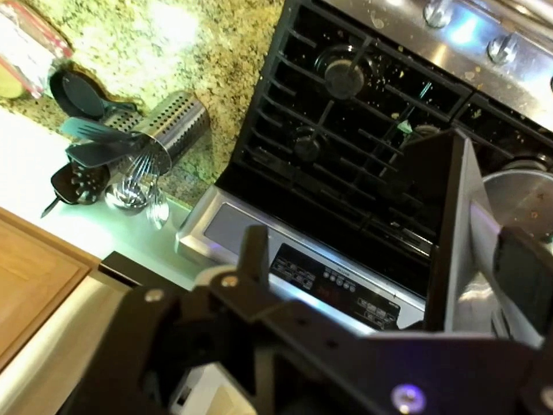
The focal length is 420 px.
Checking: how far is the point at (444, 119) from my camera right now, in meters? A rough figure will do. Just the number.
0.80
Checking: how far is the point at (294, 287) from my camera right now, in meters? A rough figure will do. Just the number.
0.95
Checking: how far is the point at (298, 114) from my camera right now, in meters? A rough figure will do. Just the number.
0.92
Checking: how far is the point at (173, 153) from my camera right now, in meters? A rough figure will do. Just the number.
0.95
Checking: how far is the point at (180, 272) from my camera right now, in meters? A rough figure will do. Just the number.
1.04
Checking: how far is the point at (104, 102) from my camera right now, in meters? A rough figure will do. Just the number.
1.12
